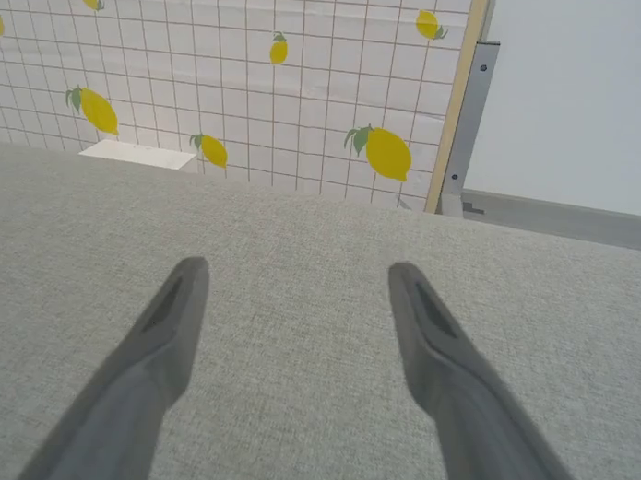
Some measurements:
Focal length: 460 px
Which one is closer up, the spot at pixel (65, 128) or the spot at pixel (99, 26)?
[a] the spot at pixel (99, 26)
[b] the spot at pixel (65, 128)
[a] the spot at pixel (99, 26)

In this image, which is closer: the spot at pixel (314, 208) or the spot at pixel (524, 363)?
[a] the spot at pixel (314, 208)
[b] the spot at pixel (524, 363)
[b] the spot at pixel (524, 363)

Distance of the spot at pixel (618, 410) from camera < 40 cm?
[a] Yes
[b] No
[a] Yes

At what distance from the camera does the spot at pixel (368, 373) appear?
[a] 10 cm
[b] 18 cm
[b] 18 cm

Depth estimate for the spot at pixel (78, 341), please.
[a] 8 cm
[b] 18 cm
[b] 18 cm

Find the distance between the spot at pixel (65, 128) and the spot at pixel (99, 26).
[a] 25 cm
[b] 13 cm
[a] 25 cm

